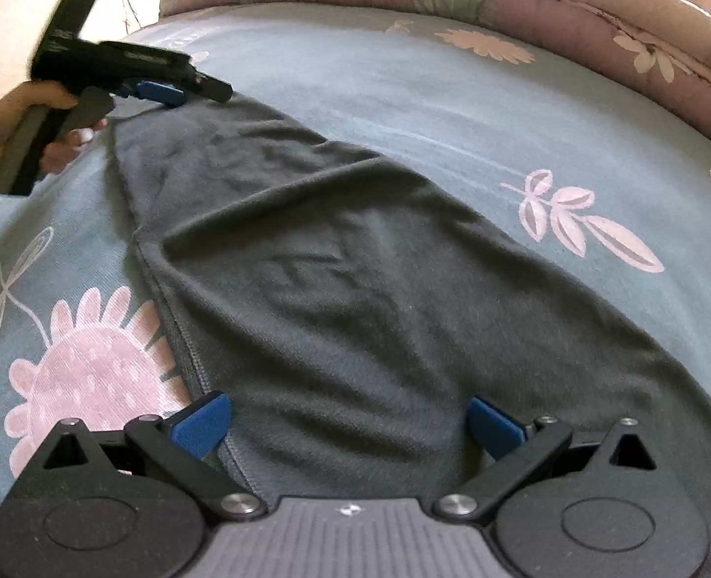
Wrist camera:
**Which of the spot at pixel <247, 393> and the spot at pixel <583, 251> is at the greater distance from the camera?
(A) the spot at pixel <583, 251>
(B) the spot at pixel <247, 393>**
A

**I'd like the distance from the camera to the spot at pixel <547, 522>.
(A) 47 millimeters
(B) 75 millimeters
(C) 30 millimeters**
A

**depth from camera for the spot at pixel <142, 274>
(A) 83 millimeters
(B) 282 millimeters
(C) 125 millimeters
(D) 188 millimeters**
D

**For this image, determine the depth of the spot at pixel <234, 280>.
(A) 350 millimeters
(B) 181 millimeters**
B

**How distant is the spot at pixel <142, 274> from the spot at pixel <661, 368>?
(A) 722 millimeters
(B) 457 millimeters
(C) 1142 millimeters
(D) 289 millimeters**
D

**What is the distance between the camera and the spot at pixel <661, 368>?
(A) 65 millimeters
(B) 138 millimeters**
B

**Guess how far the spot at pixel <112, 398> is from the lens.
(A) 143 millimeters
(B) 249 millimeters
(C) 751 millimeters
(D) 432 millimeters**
A

